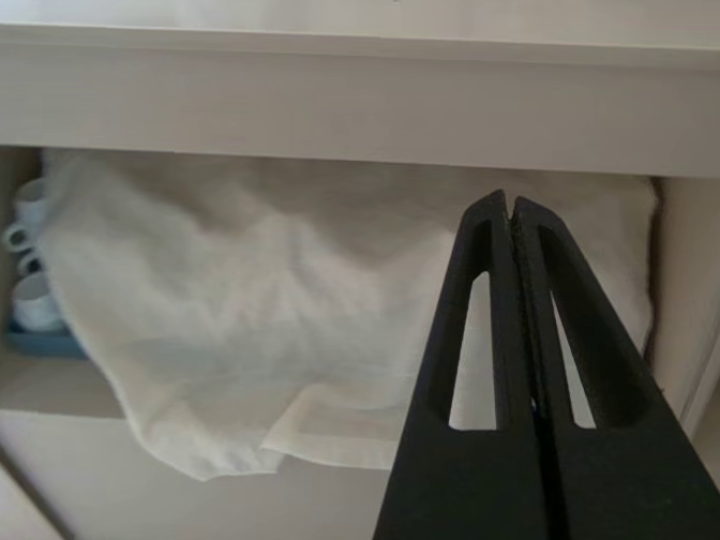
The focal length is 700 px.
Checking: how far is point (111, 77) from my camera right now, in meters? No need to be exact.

0.51m

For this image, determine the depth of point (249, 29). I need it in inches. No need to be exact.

18in

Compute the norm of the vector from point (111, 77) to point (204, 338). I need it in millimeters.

387mm

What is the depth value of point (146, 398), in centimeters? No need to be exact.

84cm

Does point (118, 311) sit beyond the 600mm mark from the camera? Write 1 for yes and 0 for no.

1

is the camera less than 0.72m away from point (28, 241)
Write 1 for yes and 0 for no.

0

